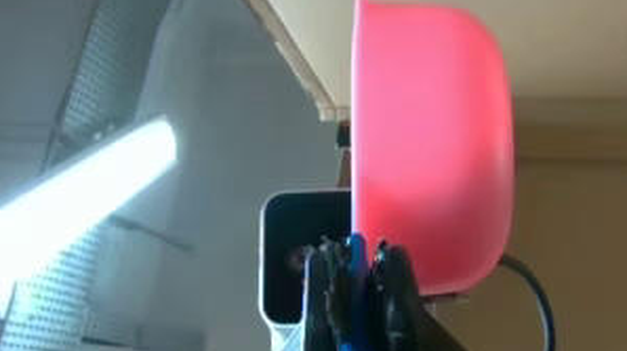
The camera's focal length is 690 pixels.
[INFO] distance camera to the spot at pixel (160,324): 9 ft
[INFO] distance from the spot at pixel (236,276) to the spot at pixel (327,211): 8 ft
[INFO] the spot at pixel (543,156)-the spot at pixel (13,125) closer to camera: the spot at pixel (543,156)
[INFO] camera-nearest of the spot at pixel (327,211) and the spot at pixel (120,213): the spot at pixel (327,211)
[INFO] range to the spot at pixel (236,276): 9 ft
[INFO] the spot at pixel (133,215) distance from lens: 9 ft
